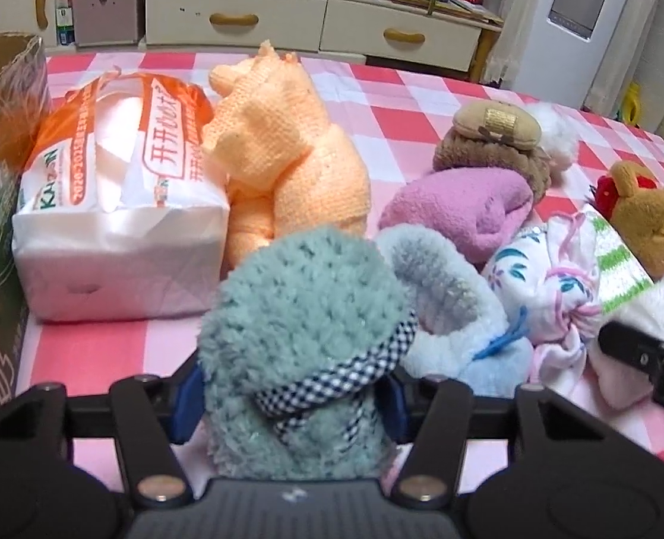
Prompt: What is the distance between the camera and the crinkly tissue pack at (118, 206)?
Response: 142 millimeters

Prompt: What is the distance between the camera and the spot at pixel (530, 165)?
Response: 249 millimeters

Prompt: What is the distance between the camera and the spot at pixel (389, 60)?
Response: 1265 millimeters

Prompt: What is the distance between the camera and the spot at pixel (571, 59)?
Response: 1123 millimeters

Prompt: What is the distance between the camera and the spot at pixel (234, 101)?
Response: 156 millimeters

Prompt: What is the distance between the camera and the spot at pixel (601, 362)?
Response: 193 millimeters

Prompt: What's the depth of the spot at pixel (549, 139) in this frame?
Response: 298 millimeters

